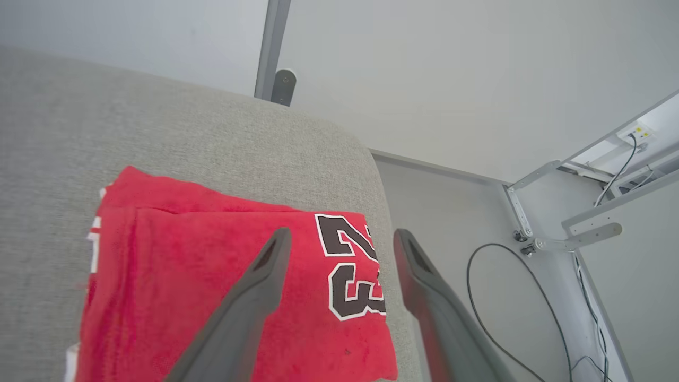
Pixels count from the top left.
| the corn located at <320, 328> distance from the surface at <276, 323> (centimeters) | Not in this picture. |
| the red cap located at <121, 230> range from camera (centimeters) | Not in this picture. |
